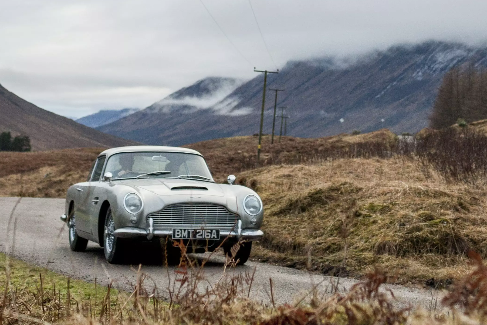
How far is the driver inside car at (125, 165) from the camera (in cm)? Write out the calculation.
Edges: (127, 153), (125, 177)
True size ~ 38.0 cm
Size in the image = sqrt((127 - 125)**2 + (177 - 153)**2) = 24 px
Focal length ~ 670 px
Distance from the camera = focal length * true size / size in the image = 670 * 38.0 / 24 = 1060.8 cm
